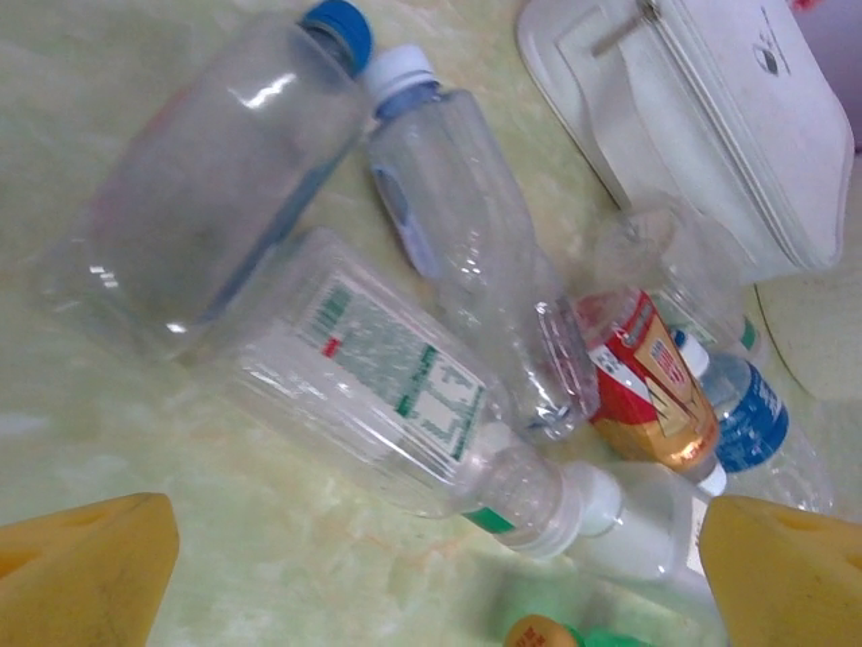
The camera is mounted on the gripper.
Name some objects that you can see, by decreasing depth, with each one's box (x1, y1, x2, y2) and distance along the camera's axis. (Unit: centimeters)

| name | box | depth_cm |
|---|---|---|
| clear plastic bottle | [675, 332, 834, 514] | 31.2 |
| water bottle blue label | [717, 367, 789, 473] | 30.6 |
| white zipper case | [517, 0, 854, 283] | 29.6 |
| clear plastic bottle | [593, 198, 769, 365] | 29.3 |
| clear plastic bottle | [576, 288, 725, 495] | 26.2 |
| water bottle blue label | [373, 167, 442, 279] | 23.3 |
| clear plastic bottle | [364, 46, 598, 442] | 22.0 |
| white plastic bottle | [195, 229, 712, 608] | 15.5 |
| clear plastic bottle | [185, 228, 523, 516] | 15.3 |
| clear plastic bottle | [36, 0, 372, 359] | 14.8 |

